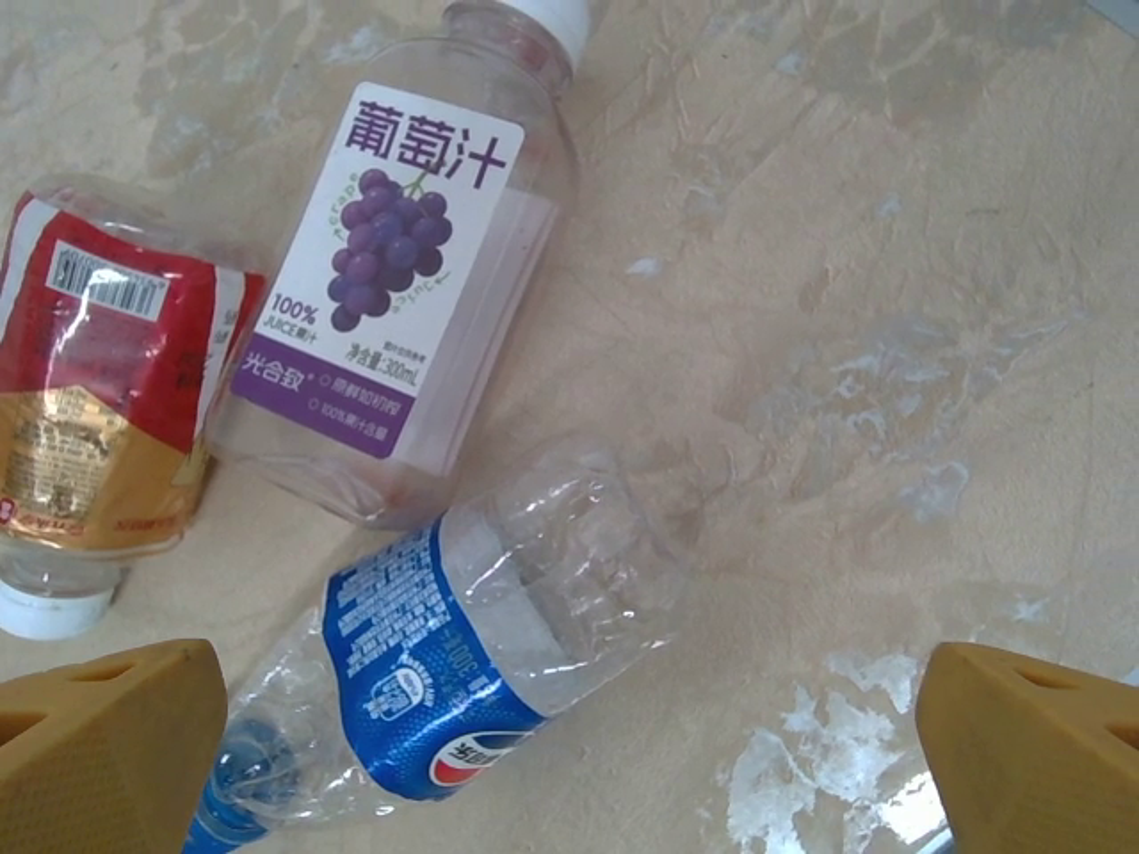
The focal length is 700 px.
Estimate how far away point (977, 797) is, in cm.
8.1
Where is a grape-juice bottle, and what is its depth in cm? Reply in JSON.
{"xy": [445, 187], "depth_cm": 18.2}
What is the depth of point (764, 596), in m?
0.191
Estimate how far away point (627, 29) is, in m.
0.223
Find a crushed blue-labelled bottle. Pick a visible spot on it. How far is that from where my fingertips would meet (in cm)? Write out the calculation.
Where the fingertips would meet: at (570, 675), depth ≈ 9.4 cm
Crushed blue-labelled bottle: at (440, 648), depth ≈ 15.9 cm
Ahead = object depth - fingertip depth = 15.9 - 9.4 = 6.5 cm
Right of the fingertips ≈ -2.9 cm
Down from the fingertips ≈ 1.7 cm
Total distance = sqrt(ahead^2 + right^2 + down^2) = sqrt(6.5^2 + (-2.9)^2 + 1.7^2) = 7.3 cm
